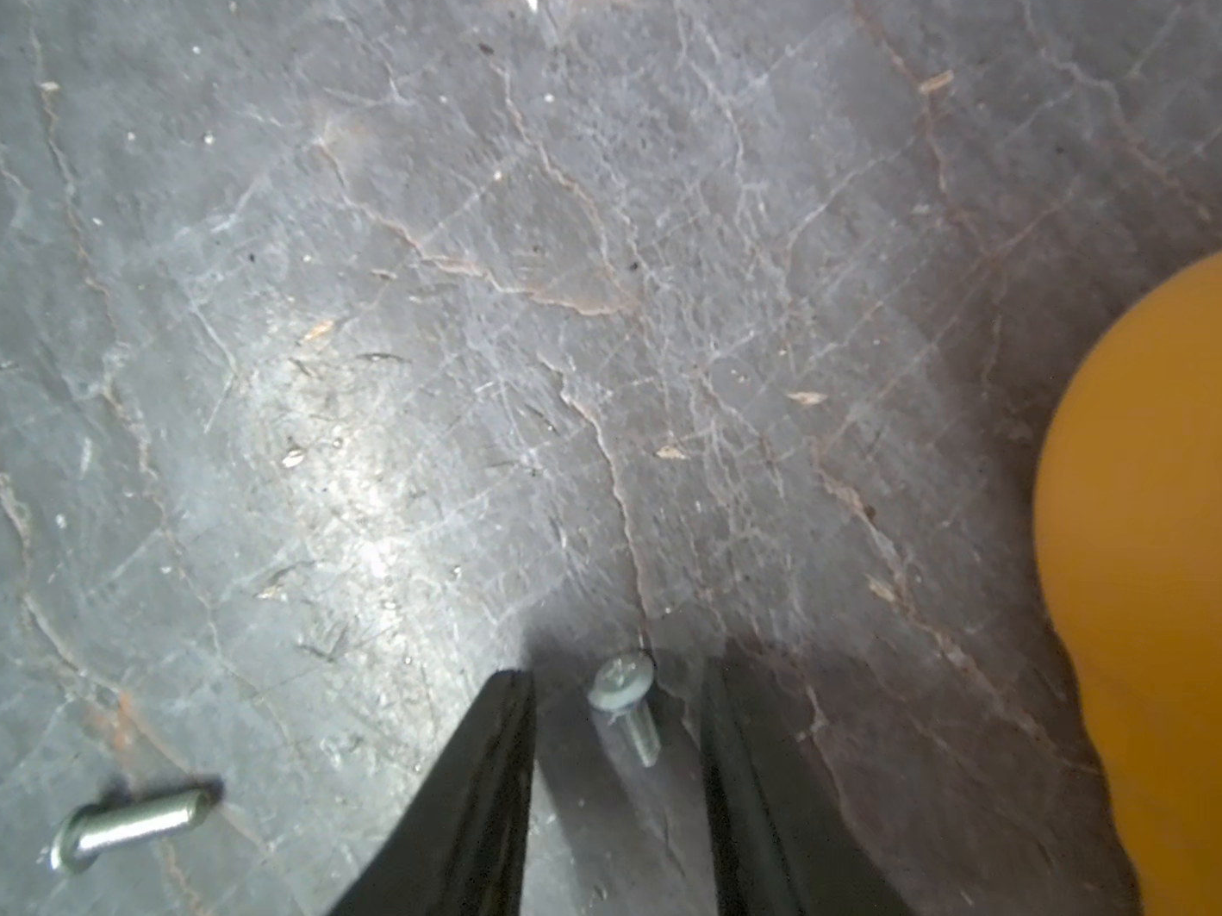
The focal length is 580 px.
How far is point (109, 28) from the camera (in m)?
0.10
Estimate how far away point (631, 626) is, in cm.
10.2
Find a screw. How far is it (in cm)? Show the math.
Pixel: (93, 829)
Edge pixels: (50, 851), (207, 788)
Size in pixels = sqrt((207 - 50)^2 + (851 - 788)^2) = 169 px
Real size: about 3.0 cm
Distance = focal length * real size / size in pixels = 580 * 3.0 / 169 = 10.3 cm
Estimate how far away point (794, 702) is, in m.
0.10
